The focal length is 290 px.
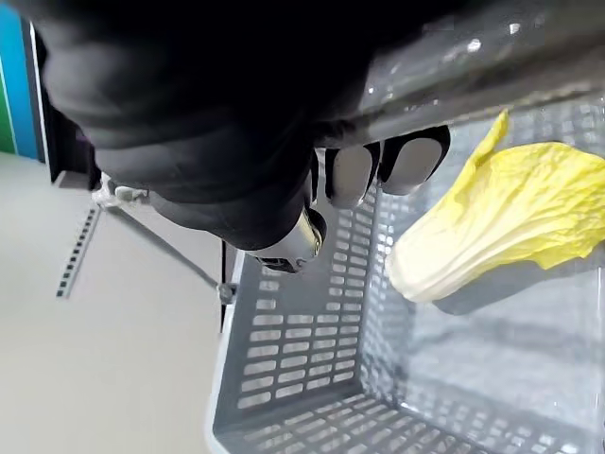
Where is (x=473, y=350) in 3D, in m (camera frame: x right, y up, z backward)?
(0.155, -0.098, -0.249)

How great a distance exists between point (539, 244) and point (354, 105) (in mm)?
212

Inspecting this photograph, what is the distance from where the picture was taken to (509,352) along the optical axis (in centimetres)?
23.0

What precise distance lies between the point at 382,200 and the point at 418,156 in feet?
0.856

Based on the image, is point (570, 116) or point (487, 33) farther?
point (570, 116)

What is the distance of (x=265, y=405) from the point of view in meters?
0.256

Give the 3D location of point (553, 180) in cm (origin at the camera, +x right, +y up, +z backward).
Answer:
(17.0, 3.8, -18.7)

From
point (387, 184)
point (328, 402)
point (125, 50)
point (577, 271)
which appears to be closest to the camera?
point (125, 50)

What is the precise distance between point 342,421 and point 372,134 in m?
0.272

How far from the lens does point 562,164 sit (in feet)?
0.606

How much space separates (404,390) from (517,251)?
0.551 ft

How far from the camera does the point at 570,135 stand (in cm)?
22.0

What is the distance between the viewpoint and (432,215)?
246mm

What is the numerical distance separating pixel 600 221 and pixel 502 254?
0.057 meters

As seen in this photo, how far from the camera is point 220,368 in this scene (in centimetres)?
23.3

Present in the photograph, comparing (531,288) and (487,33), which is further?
(531,288)

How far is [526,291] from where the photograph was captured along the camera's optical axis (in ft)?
0.743

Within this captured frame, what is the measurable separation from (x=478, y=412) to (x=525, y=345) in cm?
6.8

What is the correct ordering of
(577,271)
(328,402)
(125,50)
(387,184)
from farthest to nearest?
(328,402), (577,271), (387,184), (125,50)

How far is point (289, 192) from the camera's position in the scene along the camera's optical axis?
6.9 cm

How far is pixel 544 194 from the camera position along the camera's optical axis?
0.620 ft

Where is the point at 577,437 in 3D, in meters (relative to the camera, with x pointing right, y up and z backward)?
(0.197, -0.140, -0.191)
